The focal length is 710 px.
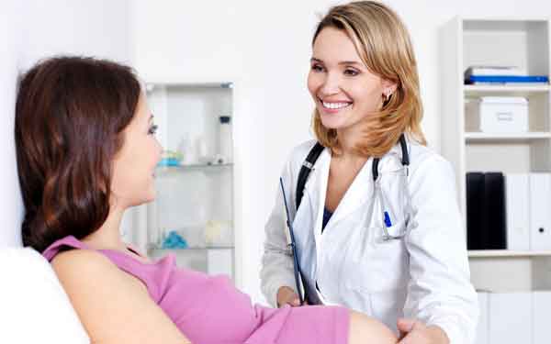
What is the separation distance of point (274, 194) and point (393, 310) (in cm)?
213

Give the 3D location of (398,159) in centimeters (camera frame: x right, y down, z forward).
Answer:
(28, -3, 164)

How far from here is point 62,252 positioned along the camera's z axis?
1.09 metres

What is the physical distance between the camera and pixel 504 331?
3428mm

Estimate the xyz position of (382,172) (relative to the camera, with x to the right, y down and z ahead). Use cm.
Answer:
(25, 0, 165)

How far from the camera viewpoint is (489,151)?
3.79m

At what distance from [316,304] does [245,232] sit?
6.99 feet

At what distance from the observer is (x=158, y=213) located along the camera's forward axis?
12.4 feet

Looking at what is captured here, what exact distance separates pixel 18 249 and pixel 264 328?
1.37ft

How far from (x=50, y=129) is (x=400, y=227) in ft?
2.67

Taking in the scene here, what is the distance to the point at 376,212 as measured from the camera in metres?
1.65

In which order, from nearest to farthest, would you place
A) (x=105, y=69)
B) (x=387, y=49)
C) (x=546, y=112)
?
1. (x=105, y=69)
2. (x=387, y=49)
3. (x=546, y=112)

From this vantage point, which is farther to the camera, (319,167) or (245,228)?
(245,228)

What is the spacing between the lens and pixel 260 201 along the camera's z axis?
148 inches

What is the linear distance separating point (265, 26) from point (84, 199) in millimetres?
2741

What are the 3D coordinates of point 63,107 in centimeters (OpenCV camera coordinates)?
(-34, -10, 115)

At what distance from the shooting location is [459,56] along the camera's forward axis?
11.5 ft

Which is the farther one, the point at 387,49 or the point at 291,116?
the point at 291,116

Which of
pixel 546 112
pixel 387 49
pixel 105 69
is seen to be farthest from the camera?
pixel 546 112

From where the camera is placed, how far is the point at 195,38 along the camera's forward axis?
378 cm

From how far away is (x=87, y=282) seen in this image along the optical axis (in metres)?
1.03

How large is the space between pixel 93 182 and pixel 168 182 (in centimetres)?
265

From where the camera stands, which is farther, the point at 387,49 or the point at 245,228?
the point at 245,228
